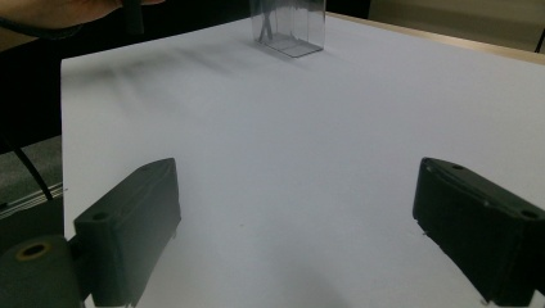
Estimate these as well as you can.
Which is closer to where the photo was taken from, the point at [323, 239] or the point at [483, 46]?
the point at [323, 239]
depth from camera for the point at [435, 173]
approximately 0.080 m
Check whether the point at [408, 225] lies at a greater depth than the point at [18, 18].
no
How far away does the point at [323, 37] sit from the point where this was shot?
approximately 0.411 m
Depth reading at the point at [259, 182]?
approximately 0.213 m
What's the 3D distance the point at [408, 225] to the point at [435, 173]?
approximately 0.106 m
